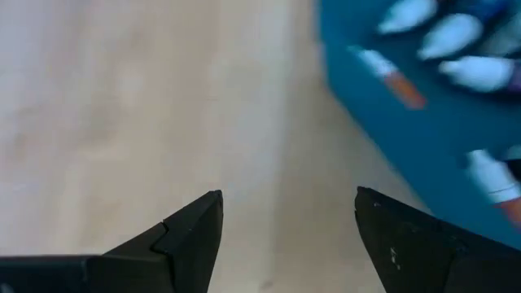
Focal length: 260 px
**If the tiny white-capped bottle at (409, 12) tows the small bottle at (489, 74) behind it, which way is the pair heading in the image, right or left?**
left

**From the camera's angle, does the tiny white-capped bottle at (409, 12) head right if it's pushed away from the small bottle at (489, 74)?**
no

